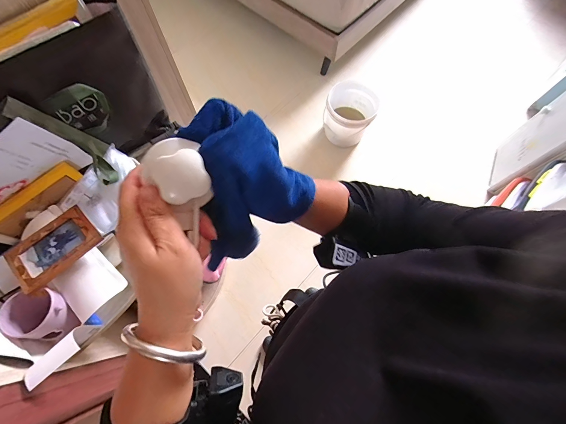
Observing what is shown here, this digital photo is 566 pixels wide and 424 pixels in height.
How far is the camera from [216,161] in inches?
8.89

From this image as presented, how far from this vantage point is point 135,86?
0.590 m

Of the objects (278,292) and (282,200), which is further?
(278,292)

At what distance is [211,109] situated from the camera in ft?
0.754

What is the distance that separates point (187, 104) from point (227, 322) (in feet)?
3.089

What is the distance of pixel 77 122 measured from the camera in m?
0.556

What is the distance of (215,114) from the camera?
0.761ft

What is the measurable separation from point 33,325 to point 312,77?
5.301 ft

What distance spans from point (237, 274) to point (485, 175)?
1.277 metres

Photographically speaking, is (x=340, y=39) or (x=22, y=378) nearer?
(x=22, y=378)

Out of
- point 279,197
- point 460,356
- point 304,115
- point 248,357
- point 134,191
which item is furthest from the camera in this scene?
point 304,115

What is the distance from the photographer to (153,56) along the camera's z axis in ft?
2.349

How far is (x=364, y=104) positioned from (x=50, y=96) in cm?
124.2

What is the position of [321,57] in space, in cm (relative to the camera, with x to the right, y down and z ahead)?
(20.0, -80.8, 146.8)

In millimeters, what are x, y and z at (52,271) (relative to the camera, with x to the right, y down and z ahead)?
(-446, 115, 543)

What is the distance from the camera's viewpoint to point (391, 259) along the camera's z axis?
0.255m

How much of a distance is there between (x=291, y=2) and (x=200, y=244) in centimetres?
149.6

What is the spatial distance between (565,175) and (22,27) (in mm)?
1409

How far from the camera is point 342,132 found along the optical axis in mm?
1348

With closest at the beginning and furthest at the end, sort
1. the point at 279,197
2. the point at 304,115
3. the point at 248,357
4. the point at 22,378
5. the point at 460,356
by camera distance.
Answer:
1. the point at 460,356
2. the point at 279,197
3. the point at 22,378
4. the point at 248,357
5. the point at 304,115

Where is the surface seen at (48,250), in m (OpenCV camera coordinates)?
(-0.468, 0.076, 0.560)

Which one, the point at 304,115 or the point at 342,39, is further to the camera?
the point at 304,115

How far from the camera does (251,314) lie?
131.4 centimetres
